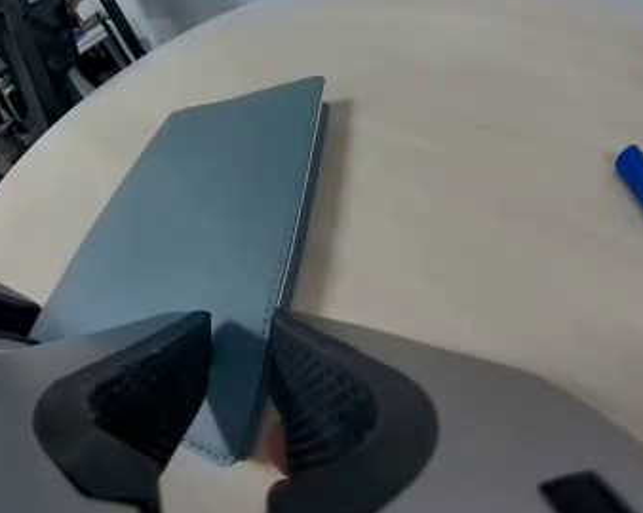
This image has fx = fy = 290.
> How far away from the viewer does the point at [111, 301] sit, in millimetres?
About 127mm
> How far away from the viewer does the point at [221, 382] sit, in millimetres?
About 114mm
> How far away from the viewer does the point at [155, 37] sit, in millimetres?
About 1415mm
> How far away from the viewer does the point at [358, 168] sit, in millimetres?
About 163mm
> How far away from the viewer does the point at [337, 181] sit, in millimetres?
About 161mm
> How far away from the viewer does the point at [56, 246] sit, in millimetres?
About 177mm
